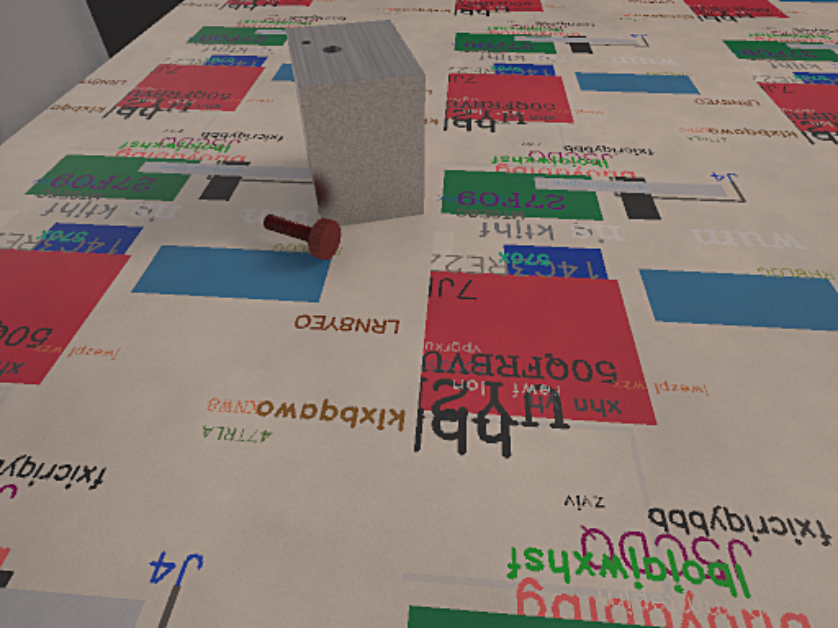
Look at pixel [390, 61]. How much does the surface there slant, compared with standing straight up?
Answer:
90 deg.
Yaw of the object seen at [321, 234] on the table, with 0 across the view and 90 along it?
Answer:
25 deg.
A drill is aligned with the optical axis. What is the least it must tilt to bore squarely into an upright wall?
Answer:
46 deg.
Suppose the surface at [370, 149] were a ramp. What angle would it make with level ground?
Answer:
90 deg.
